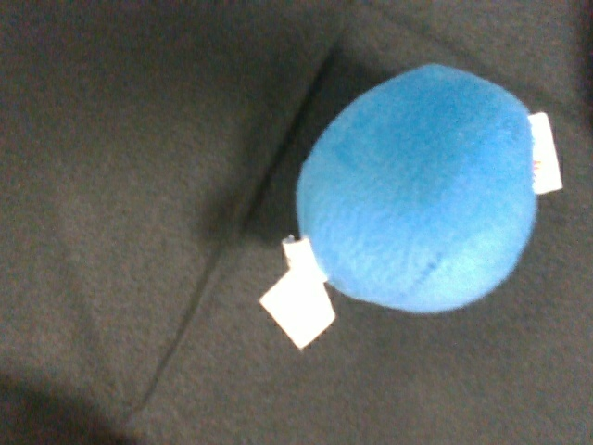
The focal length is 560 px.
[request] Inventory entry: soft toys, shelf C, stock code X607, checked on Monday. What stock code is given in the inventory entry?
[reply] X607
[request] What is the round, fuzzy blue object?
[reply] A plush toy or ball
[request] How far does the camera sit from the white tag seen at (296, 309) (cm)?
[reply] 14.6
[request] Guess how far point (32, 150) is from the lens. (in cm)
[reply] 20.4
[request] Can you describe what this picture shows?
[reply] A rounded, soft blue object with white tags attached rests on a dark fabric-like surface.
